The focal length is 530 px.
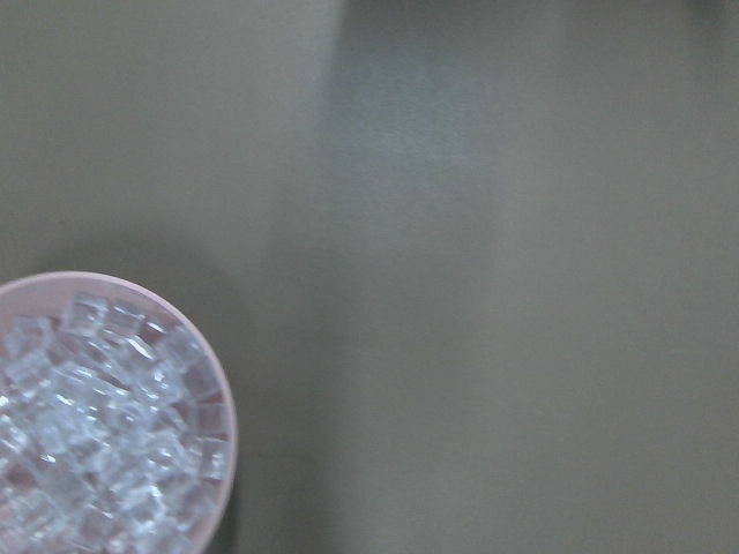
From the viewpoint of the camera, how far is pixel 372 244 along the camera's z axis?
0.43 m

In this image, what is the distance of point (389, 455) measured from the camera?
40.1cm

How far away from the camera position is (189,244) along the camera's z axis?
1.396 ft

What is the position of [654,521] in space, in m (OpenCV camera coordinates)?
(0.211, 0.184, 0.397)

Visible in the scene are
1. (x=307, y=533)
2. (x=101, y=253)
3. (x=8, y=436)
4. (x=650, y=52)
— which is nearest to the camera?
(x=8, y=436)

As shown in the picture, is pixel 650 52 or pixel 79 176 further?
pixel 650 52

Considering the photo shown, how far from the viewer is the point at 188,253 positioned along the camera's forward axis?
42.4 centimetres

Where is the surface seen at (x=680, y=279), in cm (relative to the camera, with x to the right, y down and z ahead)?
(25.0, 0.4, 43.1)

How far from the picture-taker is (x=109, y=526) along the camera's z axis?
0.33 meters

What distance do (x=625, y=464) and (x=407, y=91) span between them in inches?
13.56

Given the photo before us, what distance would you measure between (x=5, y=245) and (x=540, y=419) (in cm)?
44.0

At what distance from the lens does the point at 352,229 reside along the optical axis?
0.43m

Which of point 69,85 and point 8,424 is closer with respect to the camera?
point 8,424

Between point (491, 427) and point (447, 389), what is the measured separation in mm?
43

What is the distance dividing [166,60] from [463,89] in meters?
0.25

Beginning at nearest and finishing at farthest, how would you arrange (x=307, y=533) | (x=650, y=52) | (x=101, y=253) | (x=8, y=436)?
(x=8, y=436) → (x=307, y=533) → (x=101, y=253) → (x=650, y=52)

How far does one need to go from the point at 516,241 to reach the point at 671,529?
9.60 inches

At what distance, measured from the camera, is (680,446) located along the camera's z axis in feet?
1.34

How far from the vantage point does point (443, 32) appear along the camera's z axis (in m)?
0.47

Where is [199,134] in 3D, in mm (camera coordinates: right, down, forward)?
(-142, -117, 442)

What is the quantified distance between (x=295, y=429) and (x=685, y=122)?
0.41 metres

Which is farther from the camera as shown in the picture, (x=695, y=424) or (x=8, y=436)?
(x=695, y=424)

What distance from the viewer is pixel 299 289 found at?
0.42 meters
